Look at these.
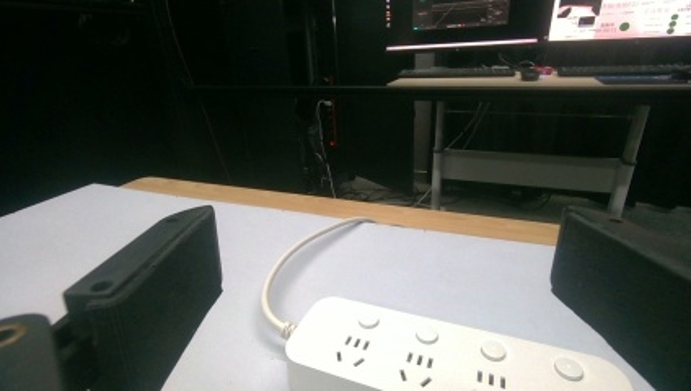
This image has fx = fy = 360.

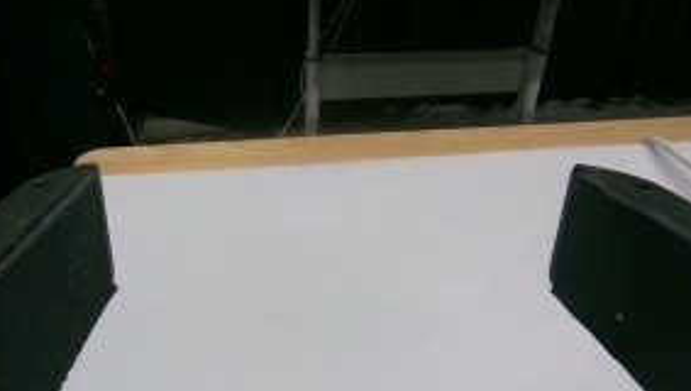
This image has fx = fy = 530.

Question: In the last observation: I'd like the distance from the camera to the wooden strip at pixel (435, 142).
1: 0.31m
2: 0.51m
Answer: 2

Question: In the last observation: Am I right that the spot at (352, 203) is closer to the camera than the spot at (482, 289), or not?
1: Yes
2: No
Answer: 2

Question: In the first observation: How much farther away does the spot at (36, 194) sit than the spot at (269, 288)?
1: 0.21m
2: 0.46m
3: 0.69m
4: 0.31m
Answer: 3

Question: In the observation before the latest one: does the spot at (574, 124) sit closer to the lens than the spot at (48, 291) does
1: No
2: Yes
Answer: 1

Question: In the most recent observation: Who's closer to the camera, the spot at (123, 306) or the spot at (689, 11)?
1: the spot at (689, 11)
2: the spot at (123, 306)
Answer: 2

